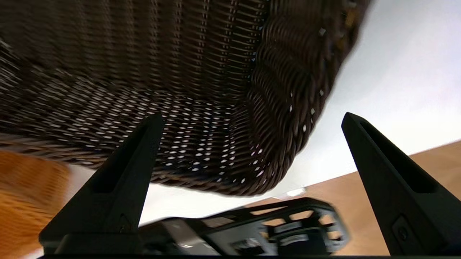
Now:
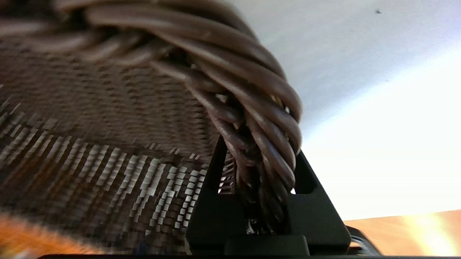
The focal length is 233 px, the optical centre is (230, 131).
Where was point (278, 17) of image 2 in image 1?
out of view
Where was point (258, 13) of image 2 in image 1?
out of view
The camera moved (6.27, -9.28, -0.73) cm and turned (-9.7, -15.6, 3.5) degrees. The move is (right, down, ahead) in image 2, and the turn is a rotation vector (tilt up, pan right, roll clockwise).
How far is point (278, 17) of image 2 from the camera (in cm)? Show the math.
Same point in image 1: out of view, so can't triangulate
Depth by eye: about 18.8 cm
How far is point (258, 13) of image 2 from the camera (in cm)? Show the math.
Same point in image 1: out of view, so can't triangulate
Depth by eye: about 18.7 cm
